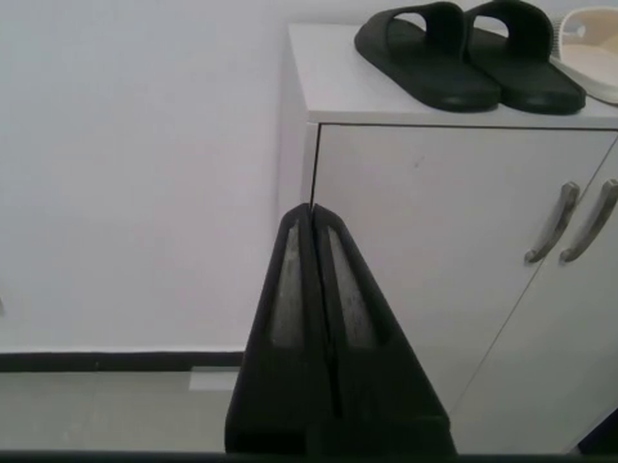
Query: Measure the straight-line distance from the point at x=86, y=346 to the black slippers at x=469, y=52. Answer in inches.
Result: 28.3 inches.
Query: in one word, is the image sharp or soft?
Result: soft
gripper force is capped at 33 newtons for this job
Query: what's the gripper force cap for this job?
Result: 33 newtons
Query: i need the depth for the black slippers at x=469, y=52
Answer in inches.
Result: 12.9 inches.
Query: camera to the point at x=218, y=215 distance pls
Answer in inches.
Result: 22.2 inches.
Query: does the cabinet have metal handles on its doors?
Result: yes, there are curved metal handles on the doors.
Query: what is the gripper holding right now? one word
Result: nothing
